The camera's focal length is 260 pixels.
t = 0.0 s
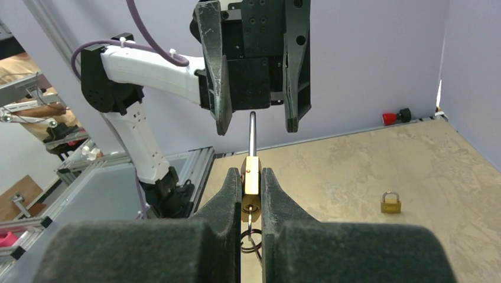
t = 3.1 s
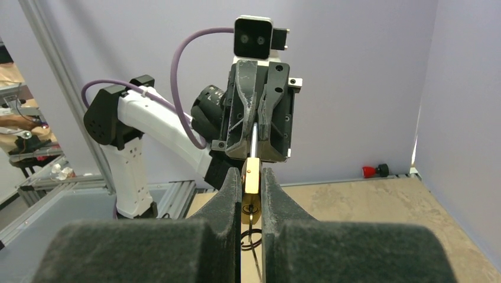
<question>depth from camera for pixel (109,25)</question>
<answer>701mm</answer>
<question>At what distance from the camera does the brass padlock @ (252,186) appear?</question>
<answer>113mm</answer>
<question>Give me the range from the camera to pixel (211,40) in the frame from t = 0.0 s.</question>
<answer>215mm</answer>
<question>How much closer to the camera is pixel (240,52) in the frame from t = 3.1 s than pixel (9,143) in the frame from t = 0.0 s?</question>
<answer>2216mm</answer>
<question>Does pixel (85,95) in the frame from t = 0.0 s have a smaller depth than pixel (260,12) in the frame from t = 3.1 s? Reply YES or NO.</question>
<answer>YES</answer>
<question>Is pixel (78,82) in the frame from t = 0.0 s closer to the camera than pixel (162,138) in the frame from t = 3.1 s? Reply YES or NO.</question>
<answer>NO</answer>
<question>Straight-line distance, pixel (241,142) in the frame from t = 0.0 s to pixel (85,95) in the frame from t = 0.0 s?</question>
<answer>530mm</answer>
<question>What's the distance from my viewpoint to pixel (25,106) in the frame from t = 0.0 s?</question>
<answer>1357mm</answer>
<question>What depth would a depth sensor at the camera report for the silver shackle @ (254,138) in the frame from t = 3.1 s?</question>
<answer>168mm</answer>
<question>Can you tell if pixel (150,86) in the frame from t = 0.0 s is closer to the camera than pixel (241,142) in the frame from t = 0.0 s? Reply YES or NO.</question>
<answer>YES</answer>
